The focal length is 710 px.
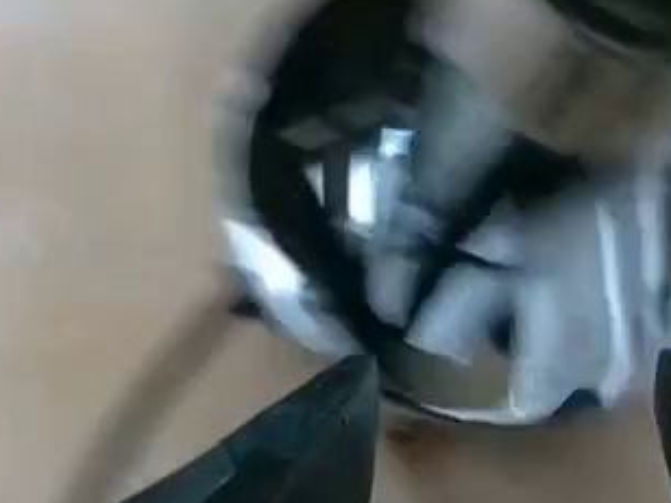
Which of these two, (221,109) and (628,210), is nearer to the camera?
(628,210)

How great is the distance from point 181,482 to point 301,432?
1.5 centimetres

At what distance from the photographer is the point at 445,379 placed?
120 mm

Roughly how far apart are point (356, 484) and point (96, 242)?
96 mm

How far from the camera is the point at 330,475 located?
0.275 feet

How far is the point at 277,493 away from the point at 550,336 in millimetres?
66

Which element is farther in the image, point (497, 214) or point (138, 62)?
point (138, 62)

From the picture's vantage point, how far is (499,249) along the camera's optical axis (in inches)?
4.69

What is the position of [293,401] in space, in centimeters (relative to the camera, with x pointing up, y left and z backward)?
(-1.9, 0.5, -9.0)

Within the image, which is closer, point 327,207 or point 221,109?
point 327,207

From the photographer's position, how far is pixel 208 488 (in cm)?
6.8

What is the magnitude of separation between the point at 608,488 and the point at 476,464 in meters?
0.02

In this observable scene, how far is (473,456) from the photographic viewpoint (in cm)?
12.8

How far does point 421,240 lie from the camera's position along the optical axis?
0.12 meters

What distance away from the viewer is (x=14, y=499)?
5.42 inches

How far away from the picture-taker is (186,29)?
0.20m

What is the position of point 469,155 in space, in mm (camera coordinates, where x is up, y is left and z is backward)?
(16, -23, -119)
